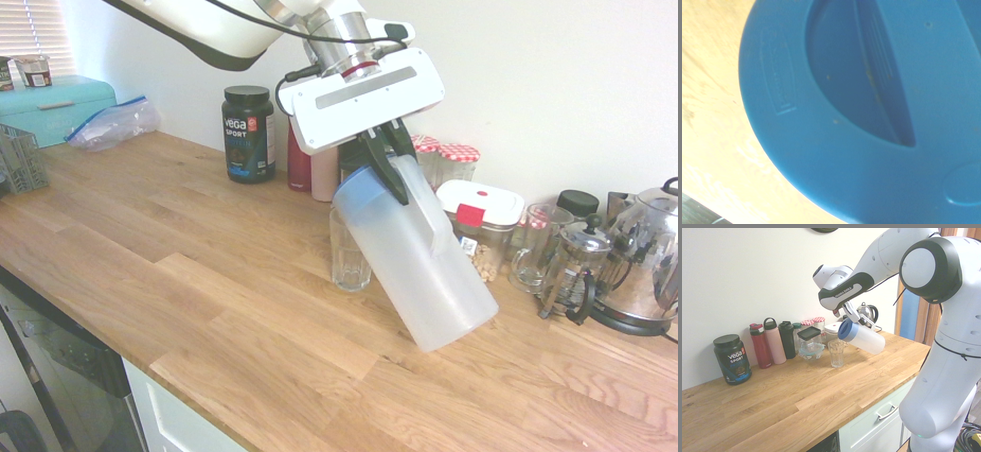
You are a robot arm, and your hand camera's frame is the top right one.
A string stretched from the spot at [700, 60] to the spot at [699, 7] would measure 6.2 cm.
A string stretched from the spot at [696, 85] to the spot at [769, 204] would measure 28.2 cm.
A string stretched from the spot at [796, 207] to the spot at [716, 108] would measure 27.9 cm.
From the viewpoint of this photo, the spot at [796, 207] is 56.4 cm away.
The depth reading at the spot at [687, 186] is 45.9 cm.
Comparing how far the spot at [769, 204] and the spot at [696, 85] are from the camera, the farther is the spot at [769, 204].
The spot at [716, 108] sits 38.2 cm from the camera.
